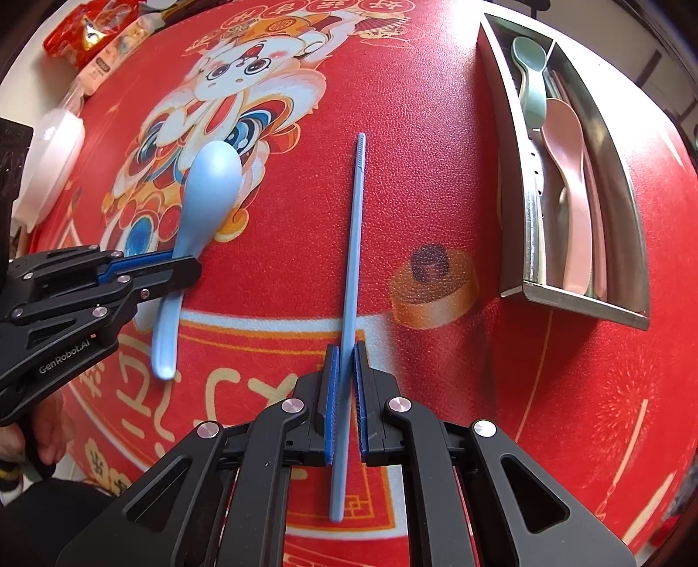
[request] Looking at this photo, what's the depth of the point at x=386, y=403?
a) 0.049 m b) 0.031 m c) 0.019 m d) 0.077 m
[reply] d)
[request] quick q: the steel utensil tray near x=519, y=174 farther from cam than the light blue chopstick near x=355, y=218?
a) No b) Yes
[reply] a)
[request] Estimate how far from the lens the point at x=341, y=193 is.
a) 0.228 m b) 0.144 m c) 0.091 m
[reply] b)
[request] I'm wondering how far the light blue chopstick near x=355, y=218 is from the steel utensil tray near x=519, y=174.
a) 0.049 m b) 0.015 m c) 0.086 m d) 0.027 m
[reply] c)
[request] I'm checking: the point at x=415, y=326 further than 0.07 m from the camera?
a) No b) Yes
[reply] b)
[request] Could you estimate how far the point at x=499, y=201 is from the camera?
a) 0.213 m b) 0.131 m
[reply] b)
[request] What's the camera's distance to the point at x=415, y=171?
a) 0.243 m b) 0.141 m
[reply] b)
